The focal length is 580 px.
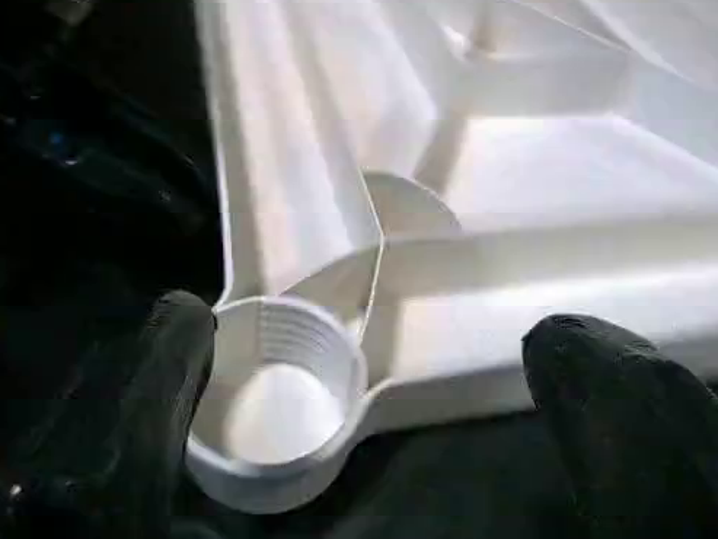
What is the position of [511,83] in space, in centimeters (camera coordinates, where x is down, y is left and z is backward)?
(-11.0, -9.0, -34.3)

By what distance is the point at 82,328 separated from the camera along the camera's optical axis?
221mm

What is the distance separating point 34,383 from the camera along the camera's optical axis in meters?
0.204

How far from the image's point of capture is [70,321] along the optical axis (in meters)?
0.222

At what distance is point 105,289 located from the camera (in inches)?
9.19

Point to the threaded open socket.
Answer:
[275, 405]

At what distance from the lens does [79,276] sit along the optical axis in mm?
236

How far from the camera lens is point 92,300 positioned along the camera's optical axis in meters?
0.229

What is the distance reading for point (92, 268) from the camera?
24.0cm

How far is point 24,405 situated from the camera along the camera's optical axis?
198 millimetres
